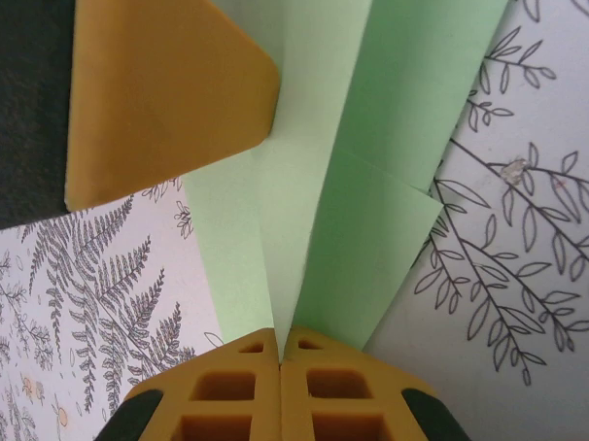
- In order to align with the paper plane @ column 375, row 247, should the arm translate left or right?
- Right
